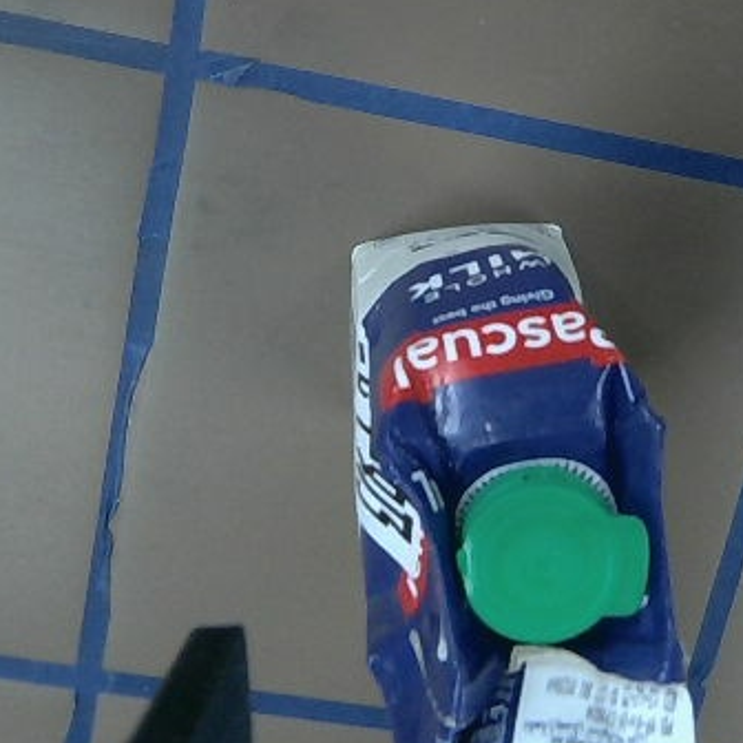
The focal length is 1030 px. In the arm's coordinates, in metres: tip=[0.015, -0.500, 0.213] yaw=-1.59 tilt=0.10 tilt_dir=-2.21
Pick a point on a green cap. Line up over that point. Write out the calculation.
Green cap: pixel (553, 564)
Spot straight below the gripper: (530, 560)
Error right in the picture ≈ 0.005 m
Error up in the picture ≈ -0.001 m
Picture right, in the arm's axes = (cos(yaw), sin(yaw)) = (cos(-1.59), sin(-1.59)) = (-0.019, -1.000)
Picture up, in the arm's axes = (-sin(yaw), cos(yaw)) = (1.000, -0.019)
Move = error right × picture right + error up × picture up = 0.005 × (-0.019, -1.000) + (-0.001) × (1.000, -0.019) = (-0.001, -0.005) m
New position = tip + move = (0.015, -0.500) + (-0.001, -0.005) = (0.014, -0.505) m
Length of the move = √((-0.001)² + (-0.005)²) = 0.005 m
Lined up before moving (within 0.02 m)? 0.005 < 0.02, so yes
